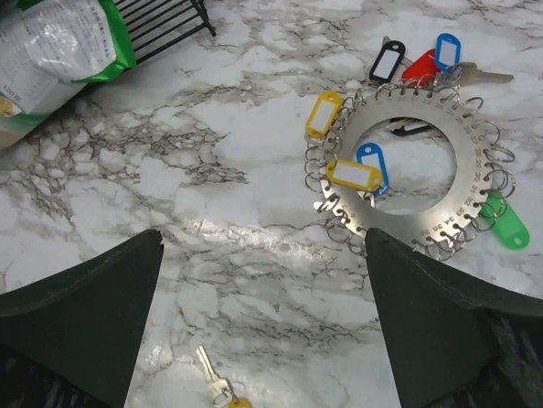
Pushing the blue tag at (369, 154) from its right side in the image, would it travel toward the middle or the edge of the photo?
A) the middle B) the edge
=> A
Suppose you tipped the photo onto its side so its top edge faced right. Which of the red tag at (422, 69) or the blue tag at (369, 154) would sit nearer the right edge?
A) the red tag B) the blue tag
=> A
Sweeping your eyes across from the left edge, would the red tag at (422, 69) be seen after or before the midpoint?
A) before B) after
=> B
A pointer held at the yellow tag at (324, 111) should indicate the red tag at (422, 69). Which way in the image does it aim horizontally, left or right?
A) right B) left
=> A
